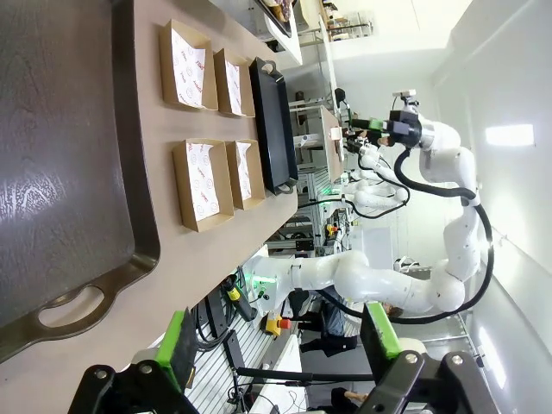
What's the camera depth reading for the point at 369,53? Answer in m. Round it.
3.7 m
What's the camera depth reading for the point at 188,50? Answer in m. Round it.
0.5 m
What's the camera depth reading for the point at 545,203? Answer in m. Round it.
1.8 m
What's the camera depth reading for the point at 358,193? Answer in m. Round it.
2.6 m
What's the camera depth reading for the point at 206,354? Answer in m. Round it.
0.7 m
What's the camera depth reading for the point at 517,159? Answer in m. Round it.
2.2 m
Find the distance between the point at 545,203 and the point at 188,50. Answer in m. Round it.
2.7 m
